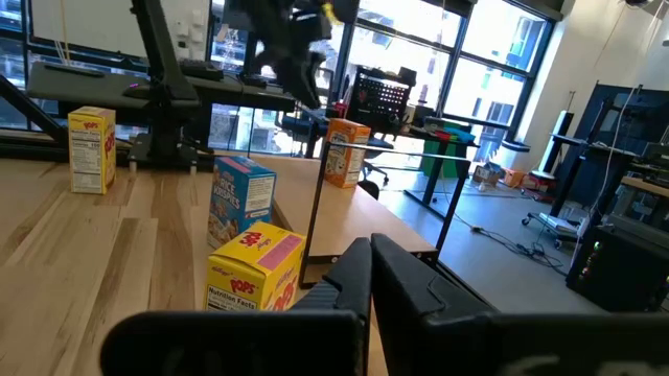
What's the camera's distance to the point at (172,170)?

27.1 inches

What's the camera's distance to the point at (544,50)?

176.0 inches

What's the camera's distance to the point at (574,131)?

166.2 inches

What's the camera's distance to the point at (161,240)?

17.3 inches

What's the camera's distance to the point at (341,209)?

21.9 inches

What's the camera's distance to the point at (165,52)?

24.9 inches

